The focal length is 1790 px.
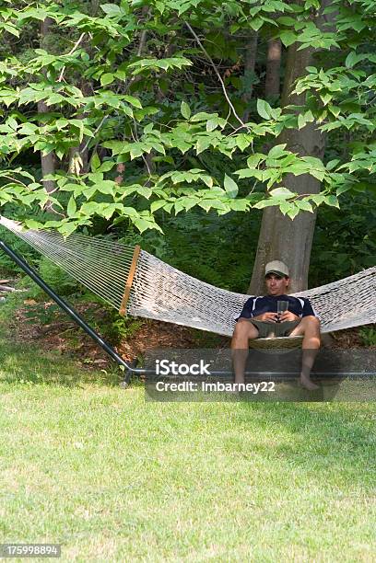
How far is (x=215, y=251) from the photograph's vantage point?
38.6 ft

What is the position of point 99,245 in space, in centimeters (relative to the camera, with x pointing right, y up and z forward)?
(-46, 19, 922)

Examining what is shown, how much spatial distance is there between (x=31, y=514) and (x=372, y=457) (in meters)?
1.76

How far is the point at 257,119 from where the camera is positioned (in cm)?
2027

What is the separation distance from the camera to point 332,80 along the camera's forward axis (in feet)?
25.0

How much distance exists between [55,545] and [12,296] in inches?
330

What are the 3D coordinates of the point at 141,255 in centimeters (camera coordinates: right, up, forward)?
(-24, 13, 914)

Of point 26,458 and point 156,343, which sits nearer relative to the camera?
point 26,458

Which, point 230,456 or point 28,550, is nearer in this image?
point 28,550

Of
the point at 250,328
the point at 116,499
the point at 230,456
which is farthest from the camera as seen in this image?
the point at 250,328

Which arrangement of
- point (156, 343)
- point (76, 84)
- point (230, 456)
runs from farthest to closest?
point (76, 84) > point (156, 343) > point (230, 456)

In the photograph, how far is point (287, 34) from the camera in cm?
791

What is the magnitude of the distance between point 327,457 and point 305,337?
2.21 metres

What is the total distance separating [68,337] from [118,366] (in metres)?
1.15

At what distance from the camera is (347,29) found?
8.23m

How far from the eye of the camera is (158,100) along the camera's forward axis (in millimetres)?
14969

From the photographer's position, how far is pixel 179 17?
8.23m

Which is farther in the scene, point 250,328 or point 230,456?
point 250,328

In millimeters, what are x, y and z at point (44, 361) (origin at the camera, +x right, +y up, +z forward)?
(-829, -466, 10328)

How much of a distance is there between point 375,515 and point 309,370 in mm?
3421

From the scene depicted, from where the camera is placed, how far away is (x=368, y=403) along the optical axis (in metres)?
8.64

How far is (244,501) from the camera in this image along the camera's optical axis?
563cm

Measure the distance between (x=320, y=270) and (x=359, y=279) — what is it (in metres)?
2.52
